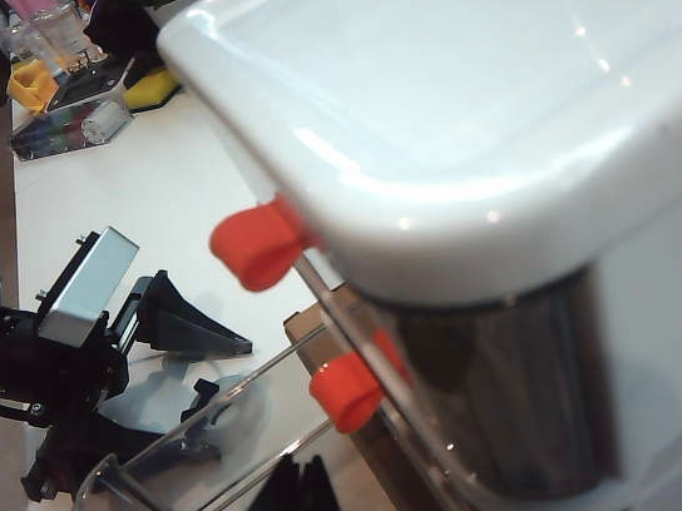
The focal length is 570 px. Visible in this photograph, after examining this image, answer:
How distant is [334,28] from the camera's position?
101 millimetres

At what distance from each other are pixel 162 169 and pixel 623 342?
730mm

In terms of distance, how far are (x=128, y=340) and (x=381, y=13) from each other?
34.2 cm

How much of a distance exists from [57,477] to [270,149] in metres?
0.34

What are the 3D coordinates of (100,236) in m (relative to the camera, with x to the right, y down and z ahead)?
(-0.138, -0.011, 0.333)

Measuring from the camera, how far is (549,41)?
6.8 centimetres

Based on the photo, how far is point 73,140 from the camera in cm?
91.4

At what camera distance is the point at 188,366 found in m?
0.43

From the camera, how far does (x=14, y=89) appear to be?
1188 mm

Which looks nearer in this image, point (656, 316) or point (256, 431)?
point (656, 316)

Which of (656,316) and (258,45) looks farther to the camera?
(258,45)

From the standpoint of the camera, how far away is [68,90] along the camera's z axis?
1033 millimetres

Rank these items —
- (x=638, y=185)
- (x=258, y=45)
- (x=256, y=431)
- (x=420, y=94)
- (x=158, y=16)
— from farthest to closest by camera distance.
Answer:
(x=158, y=16)
(x=256, y=431)
(x=258, y=45)
(x=420, y=94)
(x=638, y=185)

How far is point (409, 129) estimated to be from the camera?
0.07 m

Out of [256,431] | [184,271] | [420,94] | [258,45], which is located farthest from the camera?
[184,271]

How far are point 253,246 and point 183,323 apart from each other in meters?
0.31

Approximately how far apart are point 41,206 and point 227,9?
2.507 ft

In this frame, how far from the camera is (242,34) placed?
11.7cm

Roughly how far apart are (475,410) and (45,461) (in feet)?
1.10

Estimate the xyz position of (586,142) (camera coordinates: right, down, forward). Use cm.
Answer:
(2.2, -1.0, 5.1)

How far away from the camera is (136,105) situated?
938 millimetres

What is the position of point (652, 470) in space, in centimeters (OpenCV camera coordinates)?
(4.3, 3.0, 7.9)

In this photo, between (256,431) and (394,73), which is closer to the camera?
(394,73)
